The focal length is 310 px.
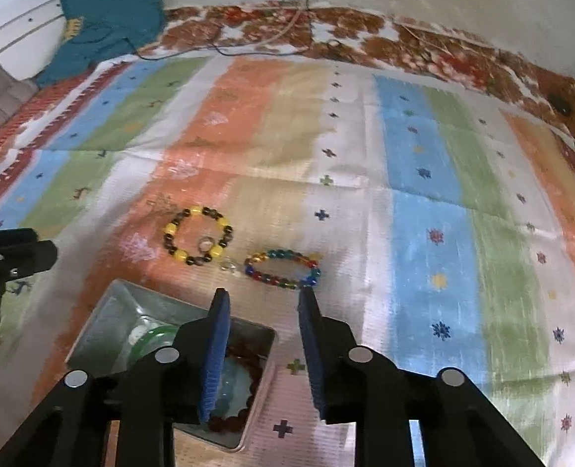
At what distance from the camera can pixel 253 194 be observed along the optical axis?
369 millimetres

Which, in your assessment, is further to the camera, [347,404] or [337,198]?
[337,198]

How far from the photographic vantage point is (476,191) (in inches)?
15.44

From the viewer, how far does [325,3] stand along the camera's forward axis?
0.778 metres

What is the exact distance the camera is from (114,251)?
300mm

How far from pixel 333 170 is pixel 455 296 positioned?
0.219m

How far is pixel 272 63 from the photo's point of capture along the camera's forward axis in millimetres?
610

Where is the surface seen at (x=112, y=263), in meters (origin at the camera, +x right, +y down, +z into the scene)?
(-0.188, 0.034, 0.291)

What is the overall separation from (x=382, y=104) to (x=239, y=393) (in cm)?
52.5

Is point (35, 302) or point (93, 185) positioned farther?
point (93, 185)

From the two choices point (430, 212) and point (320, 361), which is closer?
point (320, 361)

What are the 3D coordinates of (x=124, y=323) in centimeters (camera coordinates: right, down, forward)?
(-14.5, 8.3, 23.8)

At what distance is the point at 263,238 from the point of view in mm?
332

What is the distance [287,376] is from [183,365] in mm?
185

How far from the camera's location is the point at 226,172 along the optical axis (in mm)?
389

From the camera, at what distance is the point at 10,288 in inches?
9.91

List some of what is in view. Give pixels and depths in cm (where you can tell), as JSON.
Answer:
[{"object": "dark red bead bracelet", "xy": [238, 418]}, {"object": "teal garment", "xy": [111, 11], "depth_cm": 68.8}, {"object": "small clear charm", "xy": [228, 267]}, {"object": "multicoloured bead bracelet", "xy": [284, 269]}, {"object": "green bangle", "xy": [152, 335]}, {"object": "yellow-and-dark bead bracelet", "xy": [198, 235]}]

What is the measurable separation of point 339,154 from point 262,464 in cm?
38.2
